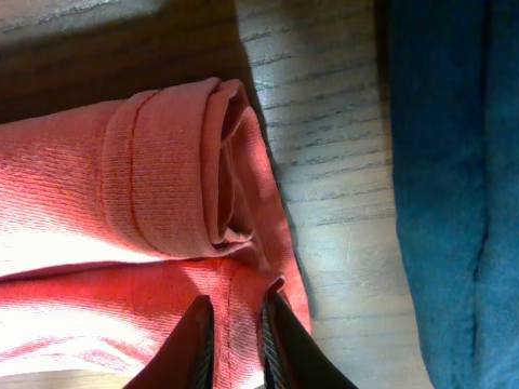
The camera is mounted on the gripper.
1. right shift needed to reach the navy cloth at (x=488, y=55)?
Yes
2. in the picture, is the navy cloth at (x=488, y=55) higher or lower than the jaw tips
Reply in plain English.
In the picture, the navy cloth at (x=488, y=55) appears higher than the jaw tips.
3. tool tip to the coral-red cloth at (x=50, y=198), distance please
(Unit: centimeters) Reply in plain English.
The fingertips are 5.7 cm from the coral-red cloth at (x=50, y=198).
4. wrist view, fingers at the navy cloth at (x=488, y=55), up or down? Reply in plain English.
Up, toward the navy cloth at (x=488, y=55).
